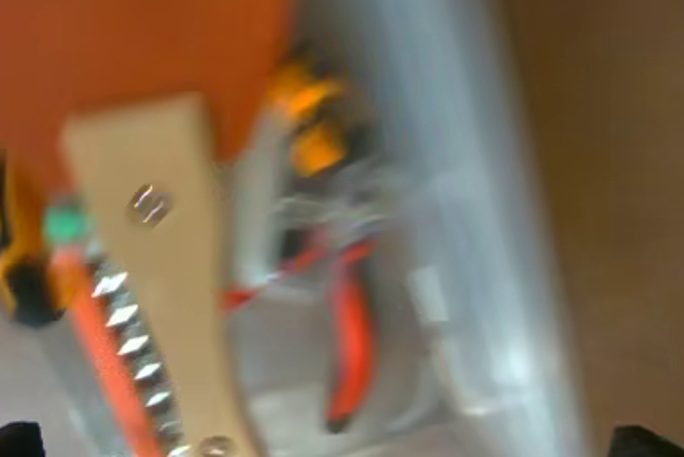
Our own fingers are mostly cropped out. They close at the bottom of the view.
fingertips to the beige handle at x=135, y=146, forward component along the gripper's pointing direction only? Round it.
7 centimetres along the approach axis.

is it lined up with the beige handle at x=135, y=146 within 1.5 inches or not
no

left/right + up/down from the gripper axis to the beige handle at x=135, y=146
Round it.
Shift 5 centimetres left and 3 centimetres up.

